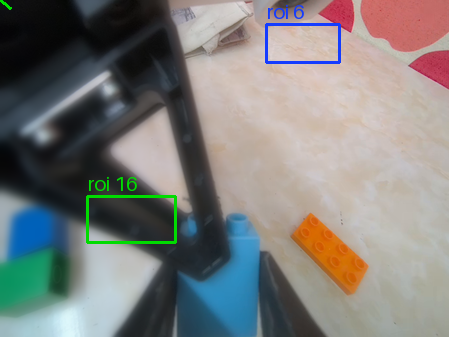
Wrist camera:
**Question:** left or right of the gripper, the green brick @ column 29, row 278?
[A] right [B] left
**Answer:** B

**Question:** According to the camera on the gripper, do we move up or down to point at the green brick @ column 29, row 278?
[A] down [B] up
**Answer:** A

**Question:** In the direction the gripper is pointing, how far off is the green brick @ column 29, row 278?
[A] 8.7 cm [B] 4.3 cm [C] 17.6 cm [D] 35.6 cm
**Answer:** B

